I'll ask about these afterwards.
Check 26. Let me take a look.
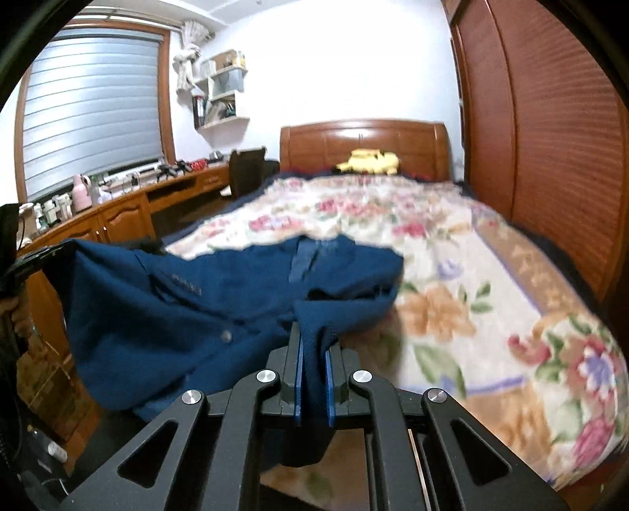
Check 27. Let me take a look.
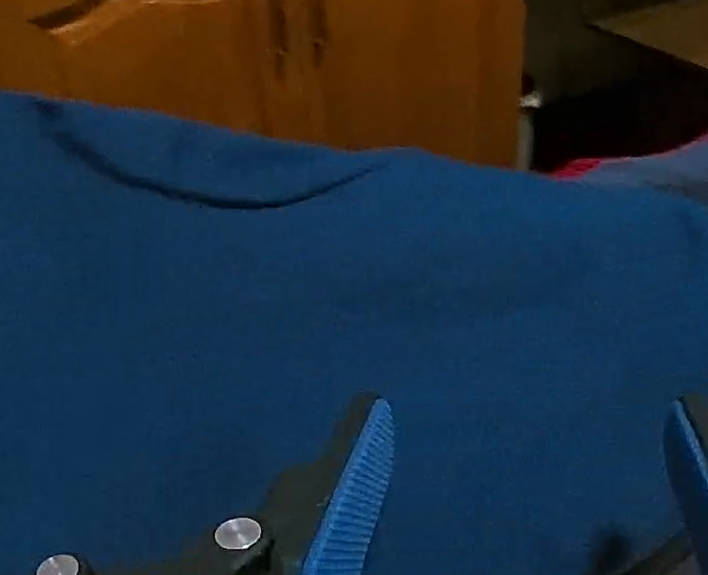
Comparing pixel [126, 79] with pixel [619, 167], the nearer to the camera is pixel [619, 167].
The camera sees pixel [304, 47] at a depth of 0.79 meters.
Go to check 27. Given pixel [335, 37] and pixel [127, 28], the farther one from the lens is pixel [335, 37].
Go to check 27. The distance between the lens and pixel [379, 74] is 0.86 meters.
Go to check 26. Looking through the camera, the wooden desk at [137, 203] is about 1.17 meters away.
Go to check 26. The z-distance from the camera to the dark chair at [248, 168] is 1.59 meters.
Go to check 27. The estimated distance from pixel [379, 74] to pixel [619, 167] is 0.52 meters.
